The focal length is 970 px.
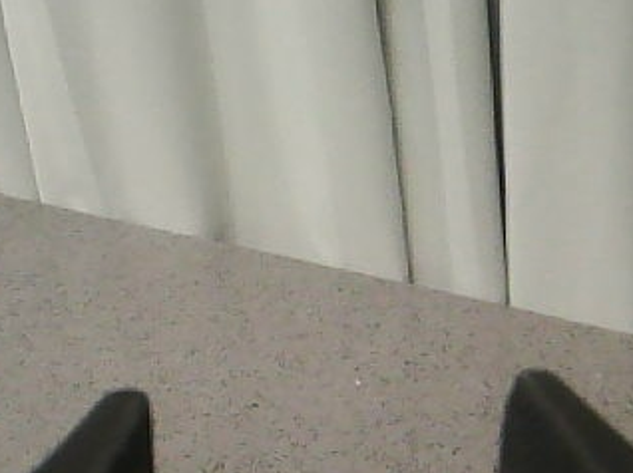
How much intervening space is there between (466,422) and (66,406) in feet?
0.803

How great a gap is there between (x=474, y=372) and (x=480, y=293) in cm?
8.5

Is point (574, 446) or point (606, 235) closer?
point (574, 446)

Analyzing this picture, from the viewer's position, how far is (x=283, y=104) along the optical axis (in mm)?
701

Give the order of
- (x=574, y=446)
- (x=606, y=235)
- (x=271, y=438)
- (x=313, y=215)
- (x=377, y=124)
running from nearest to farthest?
1. (x=574, y=446)
2. (x=271, y=438)
3. (x=606, y=235)
4. (x=377, y=124)
5. (x=313, y=215)

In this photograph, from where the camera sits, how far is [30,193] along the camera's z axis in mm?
885

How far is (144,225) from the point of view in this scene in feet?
2.681

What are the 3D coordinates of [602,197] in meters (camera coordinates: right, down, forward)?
(0.174, -0.024, 0.592)

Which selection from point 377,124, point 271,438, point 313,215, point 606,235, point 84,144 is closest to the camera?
point 271,438

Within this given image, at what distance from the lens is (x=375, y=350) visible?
2.069 ft

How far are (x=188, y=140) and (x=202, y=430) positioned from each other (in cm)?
26.7

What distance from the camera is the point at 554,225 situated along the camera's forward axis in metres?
0.617

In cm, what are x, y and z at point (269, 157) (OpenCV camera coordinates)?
(-3.6, -6.0, 73.8)

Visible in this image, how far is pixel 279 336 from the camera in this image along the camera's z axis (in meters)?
0.655

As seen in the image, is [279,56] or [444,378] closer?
[444,378]

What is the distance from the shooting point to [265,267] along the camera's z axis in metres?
0.739

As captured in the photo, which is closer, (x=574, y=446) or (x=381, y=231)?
(x=574, y=446)

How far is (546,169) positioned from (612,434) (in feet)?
1.706

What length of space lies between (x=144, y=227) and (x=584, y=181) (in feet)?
1.244

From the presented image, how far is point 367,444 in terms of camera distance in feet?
1.814

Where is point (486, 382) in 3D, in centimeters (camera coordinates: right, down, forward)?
(10.3, 8.8, 59.1)

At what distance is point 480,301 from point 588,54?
193 millimetres

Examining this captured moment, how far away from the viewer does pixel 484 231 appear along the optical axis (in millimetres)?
650
